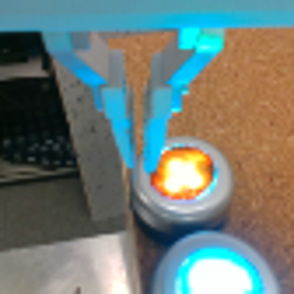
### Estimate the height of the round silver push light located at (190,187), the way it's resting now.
About 4.2 cm.

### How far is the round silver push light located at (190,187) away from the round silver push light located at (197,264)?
About 5.0 cm.

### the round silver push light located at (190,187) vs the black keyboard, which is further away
The black keyboard.

